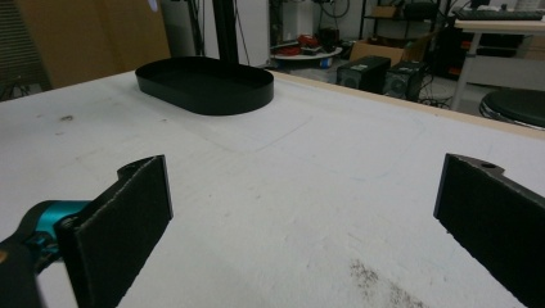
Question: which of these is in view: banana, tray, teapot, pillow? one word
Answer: tray

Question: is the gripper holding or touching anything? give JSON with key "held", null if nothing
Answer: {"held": null}

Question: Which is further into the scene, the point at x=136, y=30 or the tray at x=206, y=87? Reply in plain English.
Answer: Of the point at x=136, y=30 and the tray at x=206, y=87, the one sitting further away is the point at x=136, y=30.

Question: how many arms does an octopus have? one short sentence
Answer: An octopus has eight arms.

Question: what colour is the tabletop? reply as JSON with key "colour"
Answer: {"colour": "white"}

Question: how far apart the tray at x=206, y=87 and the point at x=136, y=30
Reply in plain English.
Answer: Taking depth into account, the tray at x=206, y=87 and the point at x=136, y=30 are 1584 millimetres apart.

